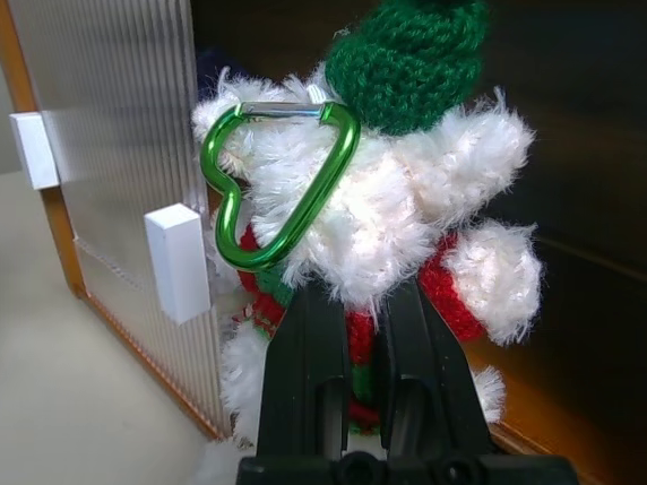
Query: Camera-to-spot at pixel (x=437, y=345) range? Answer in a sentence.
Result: That's 77 mm.
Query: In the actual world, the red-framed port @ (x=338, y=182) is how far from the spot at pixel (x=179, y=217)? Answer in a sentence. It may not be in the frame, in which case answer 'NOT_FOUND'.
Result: NOT_FOUND
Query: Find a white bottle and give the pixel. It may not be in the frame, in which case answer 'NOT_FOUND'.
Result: NOT_FOUND
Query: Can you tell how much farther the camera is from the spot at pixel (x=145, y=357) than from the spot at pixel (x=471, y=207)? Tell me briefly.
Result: Just about 248 mm.
